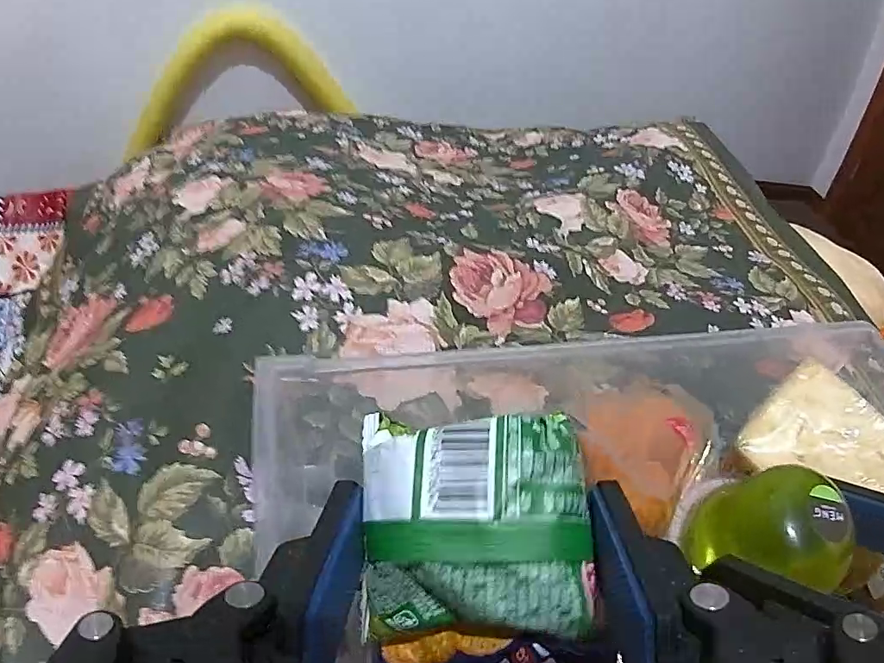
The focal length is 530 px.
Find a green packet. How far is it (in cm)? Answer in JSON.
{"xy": [478, 519], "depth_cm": 9.6}
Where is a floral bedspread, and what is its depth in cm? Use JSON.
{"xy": [103, 480], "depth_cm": 16.6}
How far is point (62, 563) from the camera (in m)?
0.14
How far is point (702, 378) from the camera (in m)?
0.17
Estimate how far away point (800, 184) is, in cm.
184.0
